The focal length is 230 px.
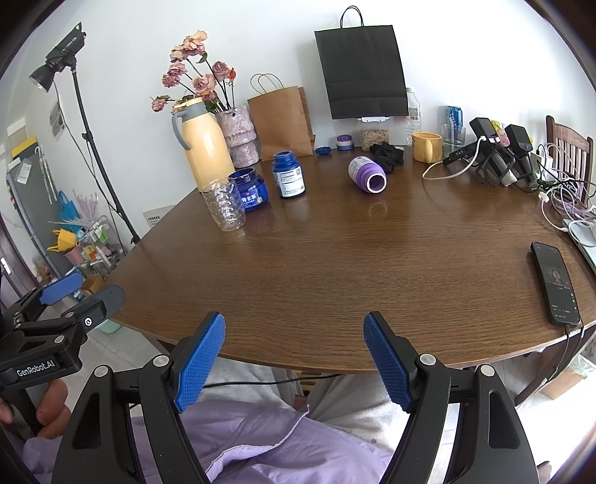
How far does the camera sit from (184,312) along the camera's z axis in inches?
11.54

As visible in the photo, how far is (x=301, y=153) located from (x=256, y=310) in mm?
665

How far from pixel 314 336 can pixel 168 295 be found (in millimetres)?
248

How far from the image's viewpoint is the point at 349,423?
0.23 metres

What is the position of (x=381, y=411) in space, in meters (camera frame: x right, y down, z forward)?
(0.113, 0.210, 0.233)

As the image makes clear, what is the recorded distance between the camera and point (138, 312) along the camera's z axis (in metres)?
0.31

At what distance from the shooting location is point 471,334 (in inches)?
7.00

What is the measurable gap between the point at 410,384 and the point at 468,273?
10.17 inches

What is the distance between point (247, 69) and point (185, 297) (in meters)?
0.83

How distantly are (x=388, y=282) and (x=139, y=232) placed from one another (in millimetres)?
1721

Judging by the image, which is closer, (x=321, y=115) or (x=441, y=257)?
(x=441, y=257)

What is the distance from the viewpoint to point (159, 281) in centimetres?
36.5

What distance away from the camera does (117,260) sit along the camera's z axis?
1541 millimetres

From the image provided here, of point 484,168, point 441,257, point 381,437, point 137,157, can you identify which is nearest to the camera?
point 381,437

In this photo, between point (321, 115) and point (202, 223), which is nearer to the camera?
point (202, 223)

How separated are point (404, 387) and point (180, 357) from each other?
8.4 cm

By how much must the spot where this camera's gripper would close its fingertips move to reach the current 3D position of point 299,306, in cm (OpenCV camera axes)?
(0.4, 2.8, 13.7)

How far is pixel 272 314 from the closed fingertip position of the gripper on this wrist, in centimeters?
14.3

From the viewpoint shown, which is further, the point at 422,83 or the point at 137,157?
the point at 137,157

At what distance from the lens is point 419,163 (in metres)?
0.55

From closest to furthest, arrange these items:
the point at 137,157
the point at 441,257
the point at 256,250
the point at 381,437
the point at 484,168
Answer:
the point at 381,437
the point at 441,257
the point at 256,250
the point at 484,168
the point at 137,157

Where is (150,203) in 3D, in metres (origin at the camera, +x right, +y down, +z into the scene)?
(-0.909, -0.306, 1.206)

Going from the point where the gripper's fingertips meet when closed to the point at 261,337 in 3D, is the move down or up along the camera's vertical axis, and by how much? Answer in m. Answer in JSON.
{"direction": "down", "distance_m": 0.059}

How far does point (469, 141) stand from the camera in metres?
0.61

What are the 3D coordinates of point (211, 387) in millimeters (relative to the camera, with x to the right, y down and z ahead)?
(-140, 224, 314)

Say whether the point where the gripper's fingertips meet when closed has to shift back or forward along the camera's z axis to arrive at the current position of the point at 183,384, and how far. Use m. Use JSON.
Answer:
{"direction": "back", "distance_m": 0.065}

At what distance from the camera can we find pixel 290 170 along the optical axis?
1.514 feet
